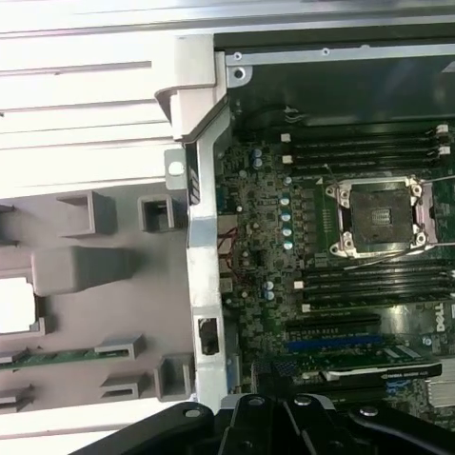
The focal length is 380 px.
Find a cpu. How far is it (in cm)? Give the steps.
Position in the image: (15, 305)
Edges: (10, 278), (14, 333)
Apparent size = sqrt((14 - 10)^2 + (333 - 278)^2) = 55 px
Actual size: about 5.2 cm
Distance = focal length * actual size / apparent size = 380 * 5.2 / 55 = 35.9 cm
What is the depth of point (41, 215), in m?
0.367
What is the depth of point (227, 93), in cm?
21.9
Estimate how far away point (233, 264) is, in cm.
35.5
